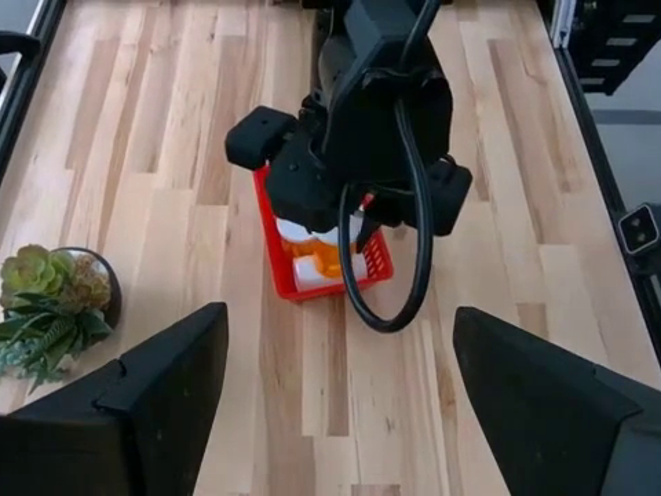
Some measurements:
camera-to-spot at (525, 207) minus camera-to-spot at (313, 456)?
0.136 m
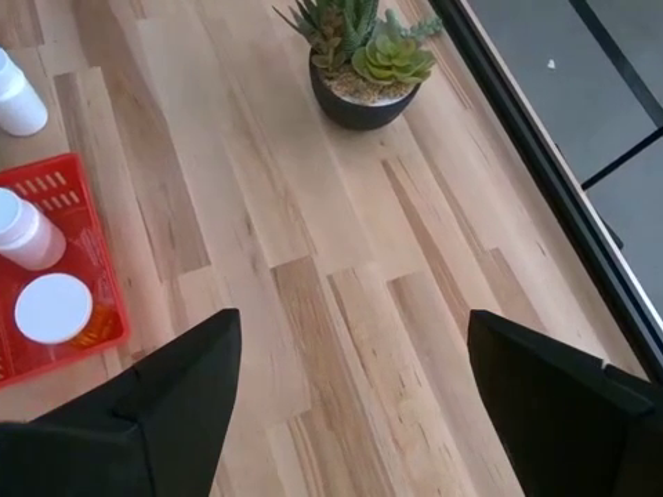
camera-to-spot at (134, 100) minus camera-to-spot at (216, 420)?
0.332 m
